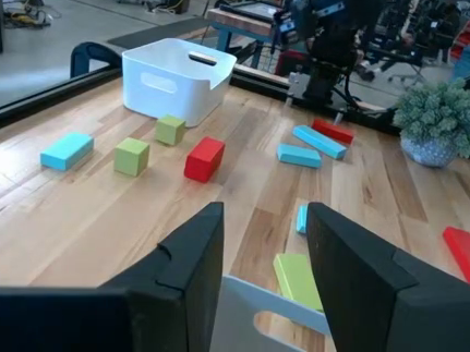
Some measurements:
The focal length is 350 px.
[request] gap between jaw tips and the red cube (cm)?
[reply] 30.1 cm
